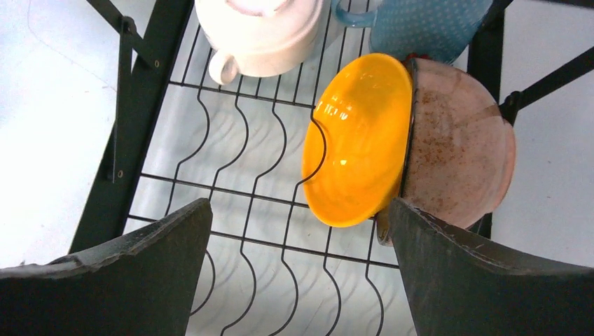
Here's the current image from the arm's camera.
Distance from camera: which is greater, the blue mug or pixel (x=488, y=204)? The blue mug
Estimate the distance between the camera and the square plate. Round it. Can't see any square plate
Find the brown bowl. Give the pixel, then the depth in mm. (x=459, y=147), 154 millimeters
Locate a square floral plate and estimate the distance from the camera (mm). Can't see any square floral plate
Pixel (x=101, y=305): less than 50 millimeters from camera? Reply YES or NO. NO
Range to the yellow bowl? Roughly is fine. Approx. 228 millimeters
